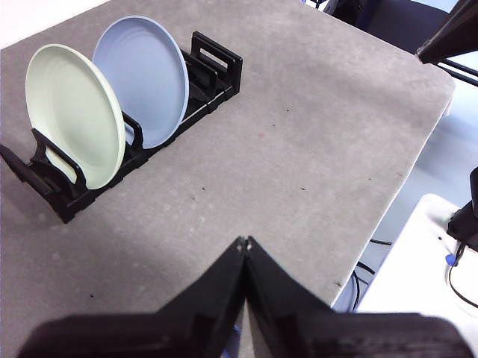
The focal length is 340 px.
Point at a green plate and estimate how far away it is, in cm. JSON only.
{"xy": [74, 115], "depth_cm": 49.0}
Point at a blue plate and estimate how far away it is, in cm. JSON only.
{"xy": [146, 78], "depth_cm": 54.5}
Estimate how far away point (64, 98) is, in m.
0.487
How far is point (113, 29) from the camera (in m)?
0.525
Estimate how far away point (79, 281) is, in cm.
44.3
